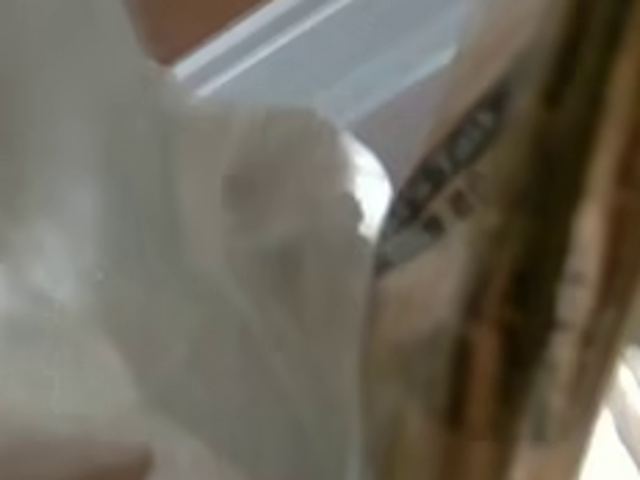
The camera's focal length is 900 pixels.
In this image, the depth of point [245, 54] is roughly 0.41 m.
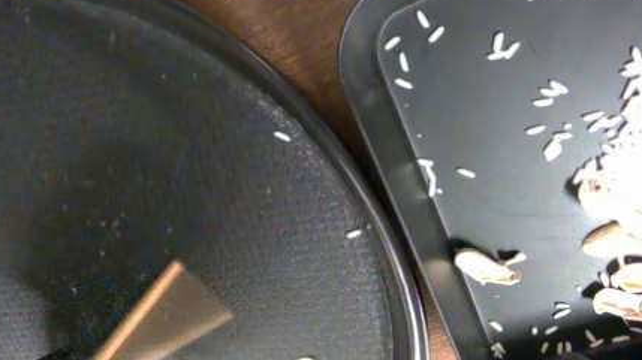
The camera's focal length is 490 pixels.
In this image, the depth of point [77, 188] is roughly 0.23 m.
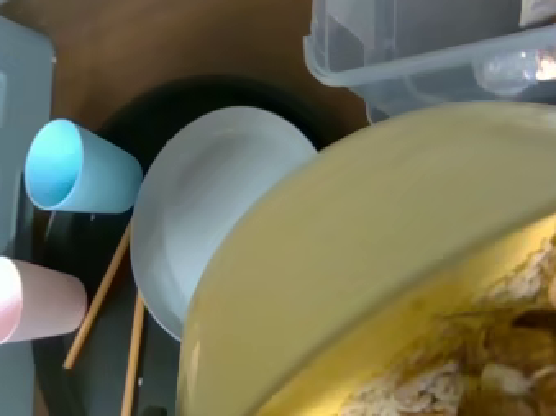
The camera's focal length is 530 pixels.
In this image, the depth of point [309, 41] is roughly 0.30 m.
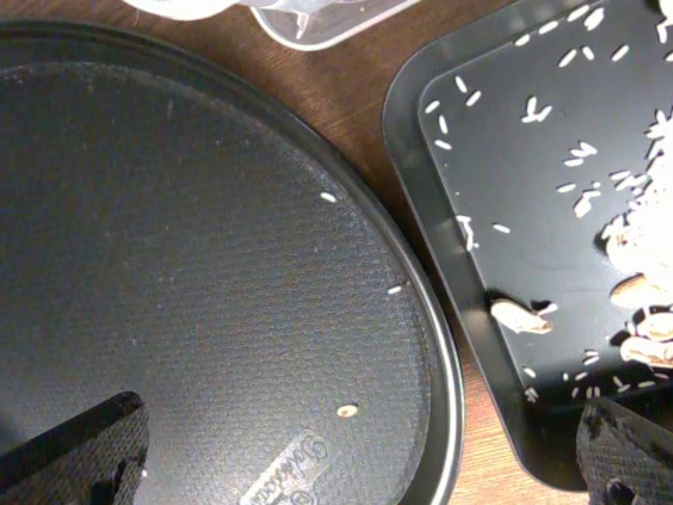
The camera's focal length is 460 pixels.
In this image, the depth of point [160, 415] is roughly 0.27 m.
